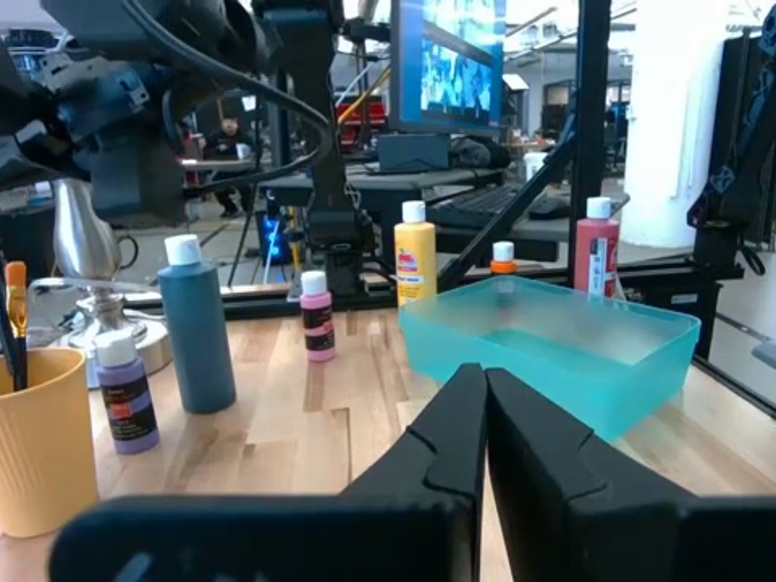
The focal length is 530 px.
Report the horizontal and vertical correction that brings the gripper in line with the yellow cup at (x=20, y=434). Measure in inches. 10.6 left, then 5.3 down
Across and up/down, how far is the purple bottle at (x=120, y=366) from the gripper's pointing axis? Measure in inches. 10.5 left, then 5.5 down
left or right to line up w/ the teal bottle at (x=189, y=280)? left
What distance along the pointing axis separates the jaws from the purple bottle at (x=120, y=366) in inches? 10.9
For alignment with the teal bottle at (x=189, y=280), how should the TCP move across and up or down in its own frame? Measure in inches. 8.9 left, then 3.5 down
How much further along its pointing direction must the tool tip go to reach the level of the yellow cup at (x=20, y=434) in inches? 6.9
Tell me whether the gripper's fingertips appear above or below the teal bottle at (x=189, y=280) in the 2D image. below
